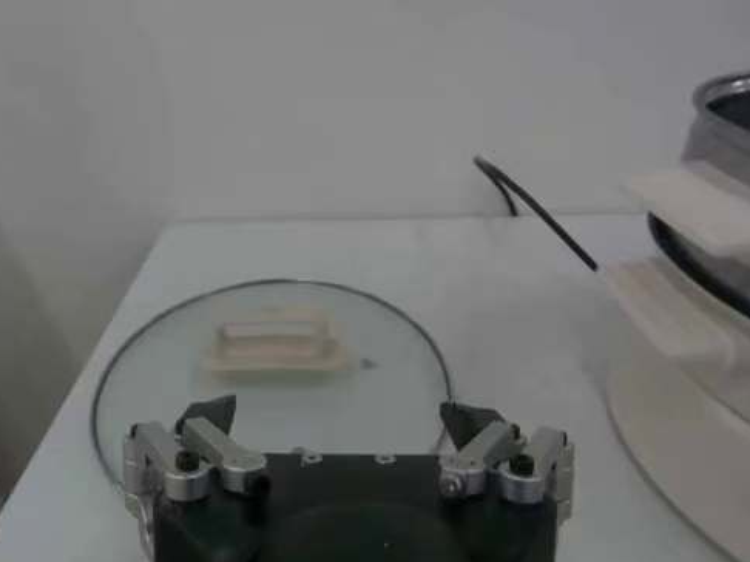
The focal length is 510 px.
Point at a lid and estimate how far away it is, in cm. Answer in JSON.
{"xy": [329, 363], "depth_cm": 37.6}
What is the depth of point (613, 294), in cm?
28.6
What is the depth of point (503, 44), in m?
0.536
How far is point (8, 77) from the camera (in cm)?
54.8
